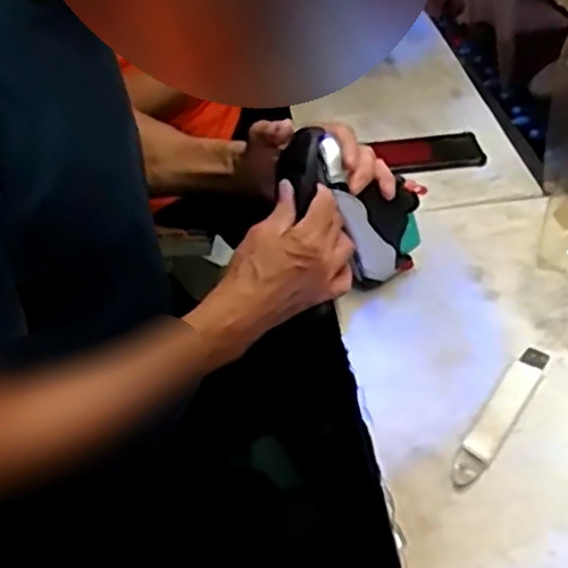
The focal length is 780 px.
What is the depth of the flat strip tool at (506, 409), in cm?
65.0
